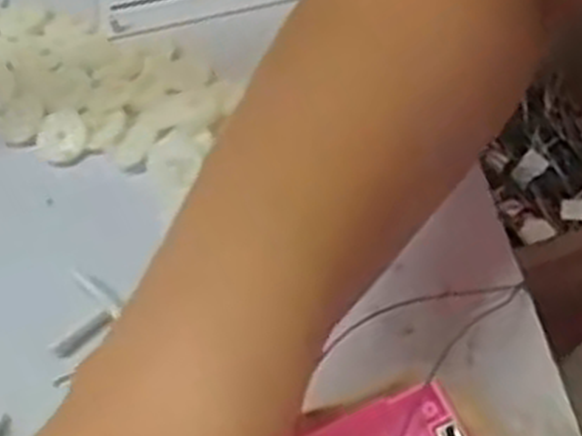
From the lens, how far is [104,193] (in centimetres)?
43.0

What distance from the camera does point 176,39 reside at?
47.8 cm

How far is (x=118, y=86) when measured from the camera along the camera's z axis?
1.500 feet

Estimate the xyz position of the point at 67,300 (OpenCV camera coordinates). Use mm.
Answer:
(-85, 31, 401)

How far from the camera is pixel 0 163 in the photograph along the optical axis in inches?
17.53

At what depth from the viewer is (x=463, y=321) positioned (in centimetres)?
37.1

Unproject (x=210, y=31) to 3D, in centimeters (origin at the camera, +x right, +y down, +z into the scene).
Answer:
(-3.8, -8.9, 48.1)

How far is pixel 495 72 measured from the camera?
0.32 metres

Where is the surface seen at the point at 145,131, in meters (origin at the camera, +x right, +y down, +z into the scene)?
(-0.062, -0.038, 0.439)

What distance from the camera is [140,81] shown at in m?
0.46

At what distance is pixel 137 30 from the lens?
0.48m

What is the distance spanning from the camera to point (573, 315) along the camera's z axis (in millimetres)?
761
